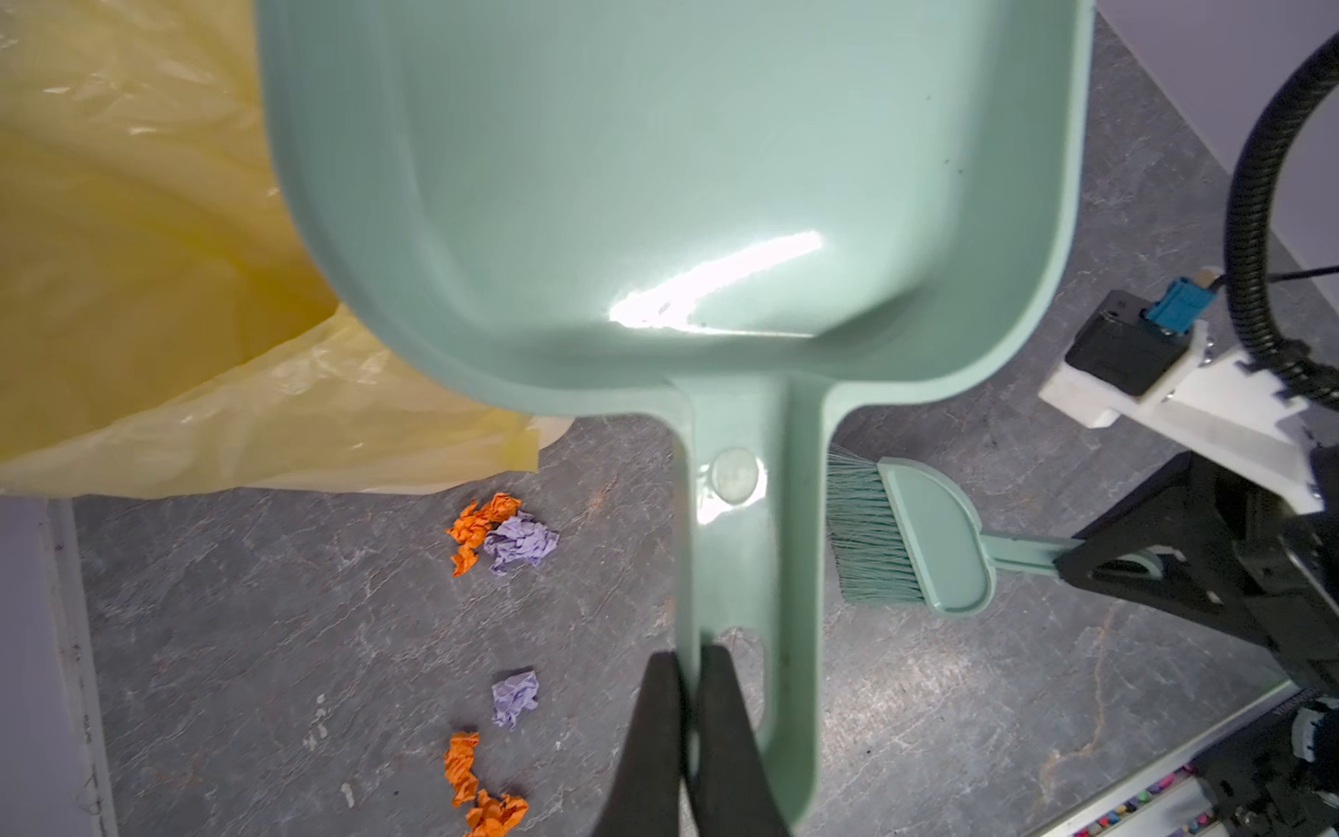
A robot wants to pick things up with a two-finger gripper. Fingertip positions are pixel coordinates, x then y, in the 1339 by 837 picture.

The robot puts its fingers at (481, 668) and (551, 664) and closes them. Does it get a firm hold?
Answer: No

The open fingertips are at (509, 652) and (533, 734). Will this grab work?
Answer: Yes

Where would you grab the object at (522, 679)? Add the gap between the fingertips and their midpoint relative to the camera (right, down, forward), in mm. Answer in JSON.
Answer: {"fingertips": [[485, 688], [546, 702]], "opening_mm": 49, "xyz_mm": [-126, 207, 368]}

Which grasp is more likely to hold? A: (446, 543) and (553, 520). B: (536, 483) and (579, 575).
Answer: A

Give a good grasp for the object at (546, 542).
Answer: [[503, 483], [505, 586]]

